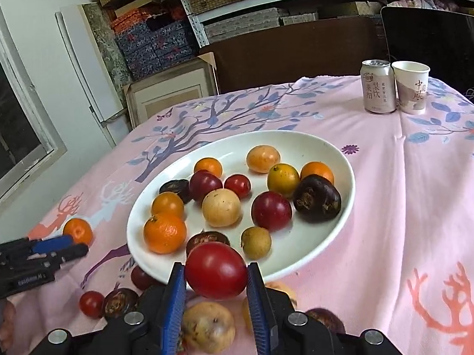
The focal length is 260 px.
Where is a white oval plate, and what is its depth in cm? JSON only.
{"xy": [297, 244], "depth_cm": 22.3}
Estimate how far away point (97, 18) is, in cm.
121.0
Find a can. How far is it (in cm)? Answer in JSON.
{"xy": [378, 87], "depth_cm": 33.8}
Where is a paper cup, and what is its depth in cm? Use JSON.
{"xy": [411, 74], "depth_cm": 28.3}
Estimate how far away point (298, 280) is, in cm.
20.3
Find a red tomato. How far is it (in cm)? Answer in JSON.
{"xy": [216, 272], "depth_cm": 11.2}
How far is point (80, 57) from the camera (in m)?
1.21
